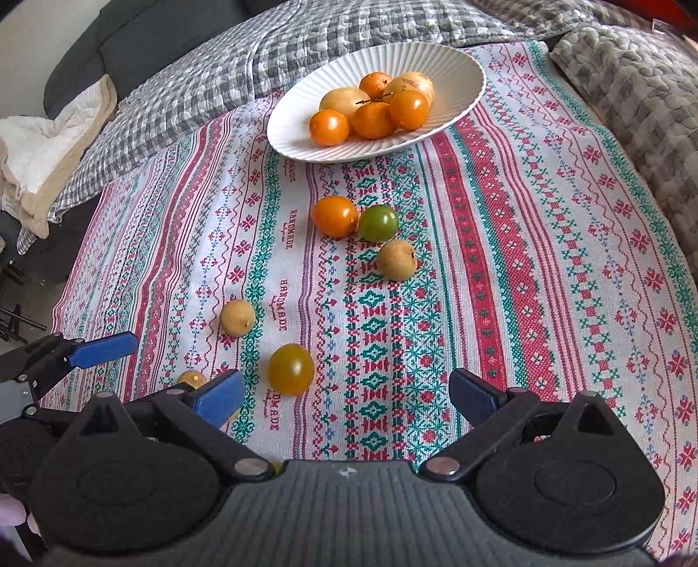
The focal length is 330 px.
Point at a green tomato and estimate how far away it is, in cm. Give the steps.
Location: (379, 225)
Edges: (358, 223), (398, 223)
Size in the image = 398 - 358 = 40 px
Physical size ~ 2.7 cm
Depth = focal length * physical size / size in the image = 330 * 2.7 / 40 = 22.3 cm
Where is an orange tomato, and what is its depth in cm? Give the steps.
Location: (335, 217)
Edges: (325, 197), (345, 237)
Size in the image = sqrt((345 - 325)**2 + (237 - 197)**2) = 45 px
Physical size ~ 3.3 cm
Depth = focal length * physical size / size in the image = 330 * 3.3 / 45 = 24.2 cm
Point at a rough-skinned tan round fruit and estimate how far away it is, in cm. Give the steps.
Location: (396, 261)
Edges: (391, 240), (401, 281)
Size in the image = sqrt((401 - 391)**2 + (281 - 240)**2) = 42 px
Physical size ~ 2.6 cm
Depth = focal length * physical size / size in the image = 330 * 2.6 / 42 = 20.4 cm
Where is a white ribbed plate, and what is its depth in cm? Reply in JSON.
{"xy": [456, 75], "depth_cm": 23.7}
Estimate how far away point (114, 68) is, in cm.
70.3
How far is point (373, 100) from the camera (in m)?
0.25
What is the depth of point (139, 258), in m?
0.33
